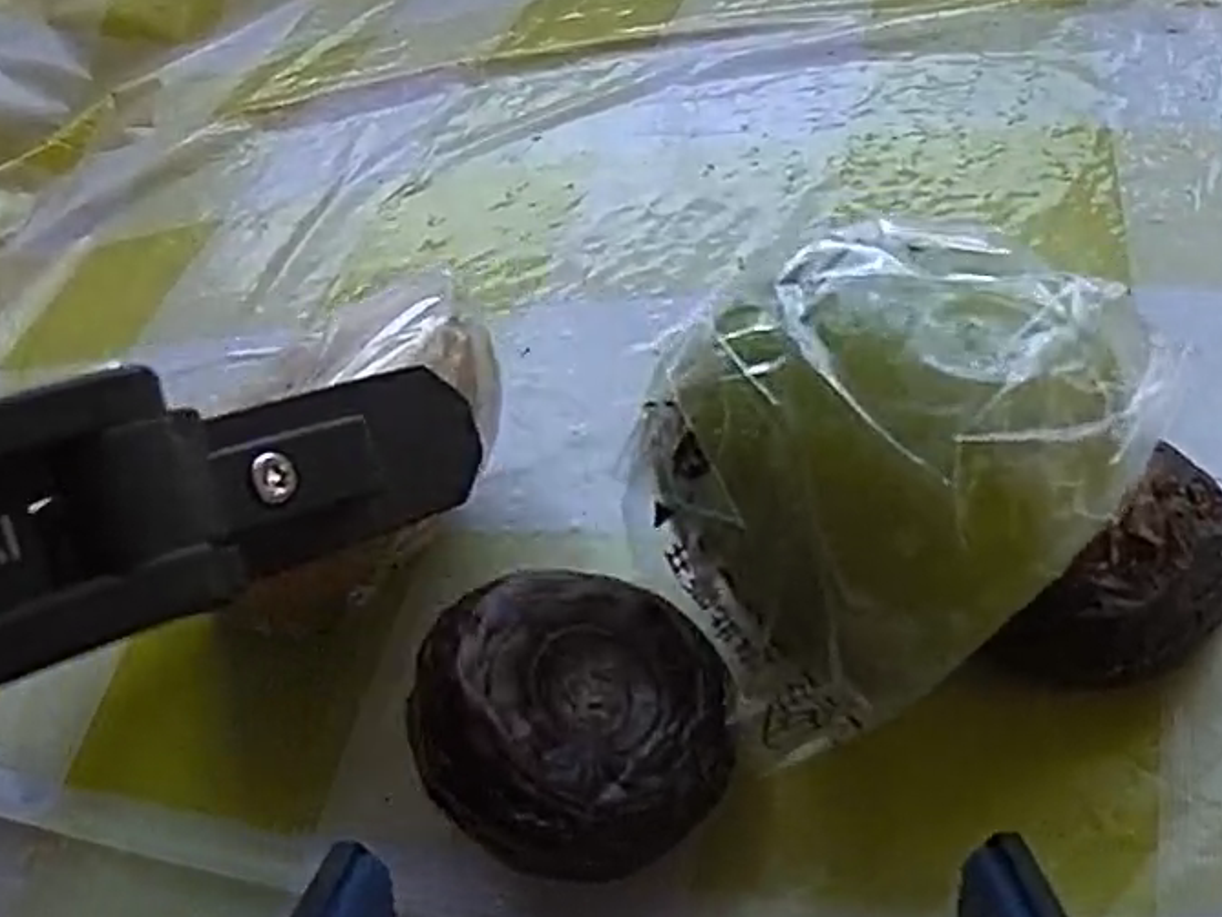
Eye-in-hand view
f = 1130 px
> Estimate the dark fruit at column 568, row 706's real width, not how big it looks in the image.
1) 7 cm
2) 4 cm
2) 4 cm
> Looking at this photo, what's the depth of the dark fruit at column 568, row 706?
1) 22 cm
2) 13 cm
2) 13 cm
